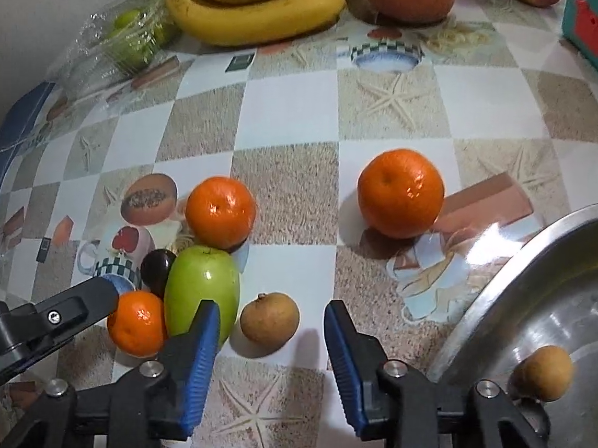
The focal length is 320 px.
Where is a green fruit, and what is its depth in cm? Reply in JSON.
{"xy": [202, 272], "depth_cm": 14.1}
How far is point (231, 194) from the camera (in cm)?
15.9
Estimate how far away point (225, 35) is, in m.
0.23
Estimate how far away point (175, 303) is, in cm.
14.0
